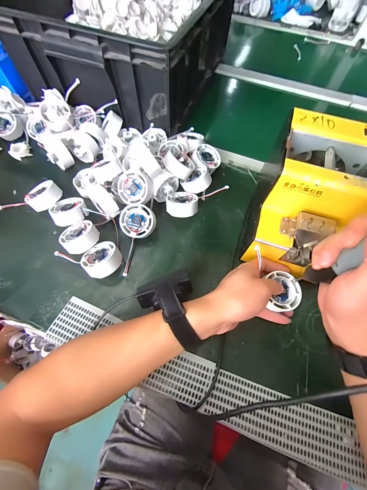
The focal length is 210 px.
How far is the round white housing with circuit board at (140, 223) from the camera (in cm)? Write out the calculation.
Edges: (119, 221), (156, 221)
True size ≈ 6.1 cm
Apparent size = 156 - 119 = 37 px
Depth = focal length × true size / apparent size = 210 × 6.1 / 37 = 34.6 cm
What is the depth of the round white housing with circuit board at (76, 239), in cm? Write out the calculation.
Edges: (64, 249), (94, 225)
True size ≈ 6.0 cm
Apparent size = √((94 - 64)² + (249 - 225)²) = 38 px
Depth = focal length × true size / apparent size = 210 × 6.0 / 38 = 33.2 cm
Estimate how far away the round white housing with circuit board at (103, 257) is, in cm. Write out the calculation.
Edges: (86, 273), (117, 247)
True size ≈ 6.0 cm
Apparent size = √((117 - 86)² + (273 - 247)²) = 40 px
Depth = focal length × true size / apparent size = 210 × 6.0 / 40 = 31.5 cm
